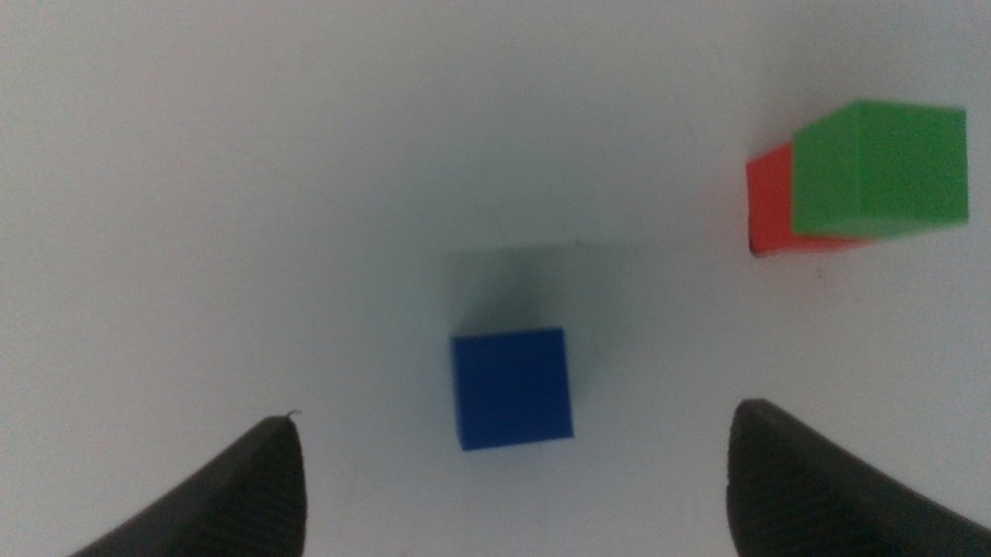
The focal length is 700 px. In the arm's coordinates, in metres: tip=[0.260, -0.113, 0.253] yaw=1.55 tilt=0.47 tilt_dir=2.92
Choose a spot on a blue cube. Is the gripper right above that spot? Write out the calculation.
Blue cube: pixel (514, 386)
Spot straight below the gripper: (470, 381)
Error right in the image ≈ 0.019 m
Error up in the image ≈ -0.003 m
Image right, in the arm's axes = (cos(yaw), sin(yaw)) = (cos(1.55), sin(1.55)) = (0.021, 1.000)
Image up, in the arm's axes = (-sin(yaw), cos(yaw)) = (-1.000, 0.021)
Move = error right * image right + error up * image up = 0.019 * (0.021, 1.000) + (-0.003) * (-1.000, 0.021) = (0.003, 0.019) m
New position = tip + move = (0.260, -0.113) + (0.003, 0.019) = (0.263, -0.094) m
Length of the move = sqrt(0.003^2 + 0.019^2) = 0.019 m
Lined up (within 0.02 m)? 0.019 < 0.02, so yes
